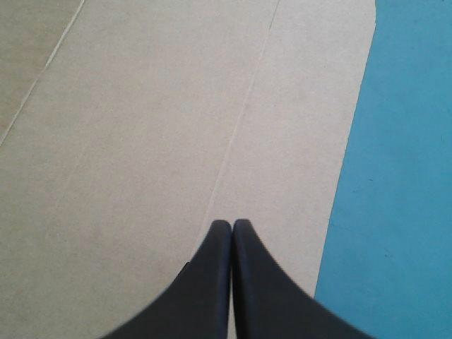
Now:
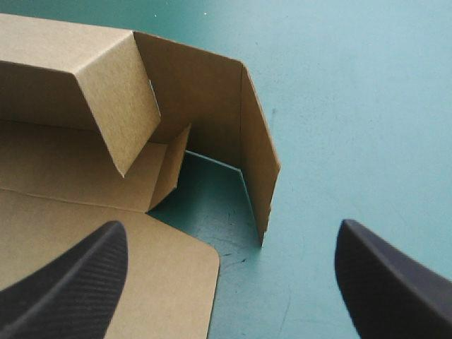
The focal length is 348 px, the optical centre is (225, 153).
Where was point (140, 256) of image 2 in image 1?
[136, 132]
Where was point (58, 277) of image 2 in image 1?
on the gripper
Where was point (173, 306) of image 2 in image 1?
[171, 193]
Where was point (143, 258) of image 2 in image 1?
[139, 135]
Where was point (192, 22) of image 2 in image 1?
out of view
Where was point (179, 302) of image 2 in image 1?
[179, 189]
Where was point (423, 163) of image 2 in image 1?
out of view
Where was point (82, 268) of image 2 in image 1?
on the gripper
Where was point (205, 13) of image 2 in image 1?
out of view
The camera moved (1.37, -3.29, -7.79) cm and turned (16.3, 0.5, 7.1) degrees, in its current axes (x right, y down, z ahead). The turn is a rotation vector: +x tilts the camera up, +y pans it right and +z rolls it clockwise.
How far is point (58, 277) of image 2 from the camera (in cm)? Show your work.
In image 1: it moves with the camera, so can't triangulate
Depth by eye ≈ 8.3 cm
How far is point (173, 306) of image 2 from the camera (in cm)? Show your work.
In image 1: (171, 193)
Lens distortion: small
With the camera's turn undone = (171, 193) rotated by (-16.3, -0.5, -7.1) degrees = (176, 307)
Parallax in x = 176 - 173 = 3 px, too small to triangulate
Depth by eye ≈ 35.3 cm
